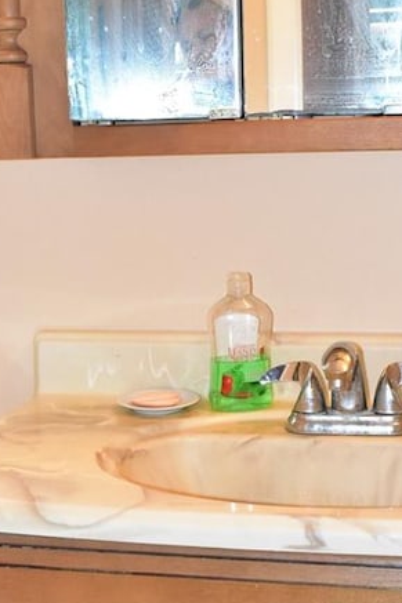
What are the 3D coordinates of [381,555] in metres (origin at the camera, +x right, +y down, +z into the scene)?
(0.15, 0.22, 1.02)

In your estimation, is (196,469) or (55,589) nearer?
(55,589)

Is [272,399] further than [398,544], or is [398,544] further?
[272,399]

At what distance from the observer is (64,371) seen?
61.5 inches

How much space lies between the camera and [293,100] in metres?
1.40

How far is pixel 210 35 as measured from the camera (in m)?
1.42

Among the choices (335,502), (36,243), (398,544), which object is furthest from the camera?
(36,243)

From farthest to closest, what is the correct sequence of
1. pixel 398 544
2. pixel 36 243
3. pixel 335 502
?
pixel 36 243 → pixel 335 502 → pixel 398 544

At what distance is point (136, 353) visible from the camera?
1535 mm

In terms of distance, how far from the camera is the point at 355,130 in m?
1.37

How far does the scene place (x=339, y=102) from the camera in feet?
4.55

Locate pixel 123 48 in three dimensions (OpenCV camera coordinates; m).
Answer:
(-0.09, -0.29, 1.44)

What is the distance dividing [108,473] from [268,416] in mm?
304

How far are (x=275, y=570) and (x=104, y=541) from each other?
0.52 feet

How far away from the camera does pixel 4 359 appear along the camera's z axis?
1.63 m

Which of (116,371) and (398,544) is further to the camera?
(116,371)

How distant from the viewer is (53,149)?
1449 mm

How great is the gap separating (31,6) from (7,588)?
26.7 inches

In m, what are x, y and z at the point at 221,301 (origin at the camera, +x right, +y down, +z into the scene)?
(0.03, 0.00, 1.48)

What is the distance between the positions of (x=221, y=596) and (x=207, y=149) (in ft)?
1.80

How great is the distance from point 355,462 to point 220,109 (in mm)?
432

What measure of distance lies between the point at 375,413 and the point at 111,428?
299 mm

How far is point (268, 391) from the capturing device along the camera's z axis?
146 cm
